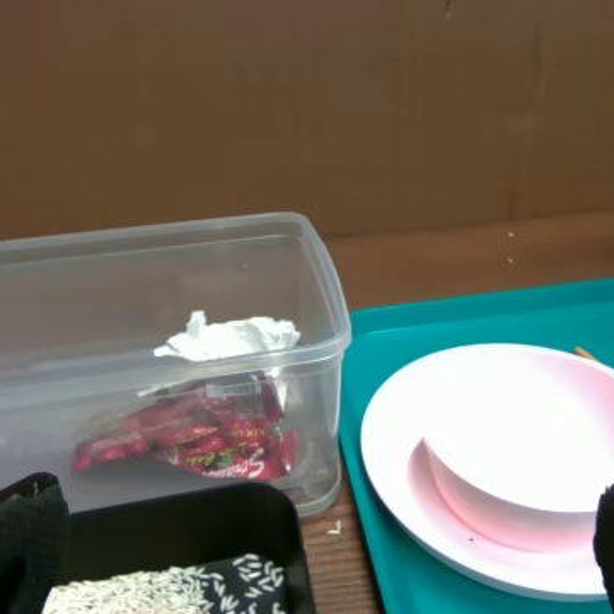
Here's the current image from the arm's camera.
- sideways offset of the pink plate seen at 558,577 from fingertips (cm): right by 10.1
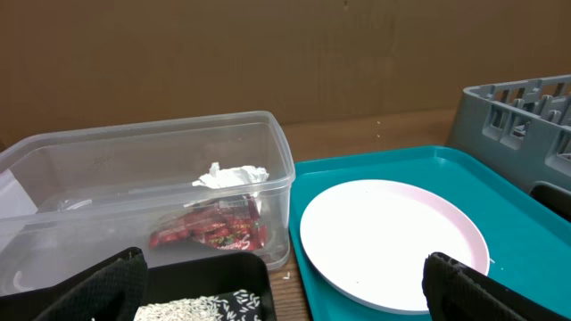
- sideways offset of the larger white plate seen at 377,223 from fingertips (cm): right by 10.7
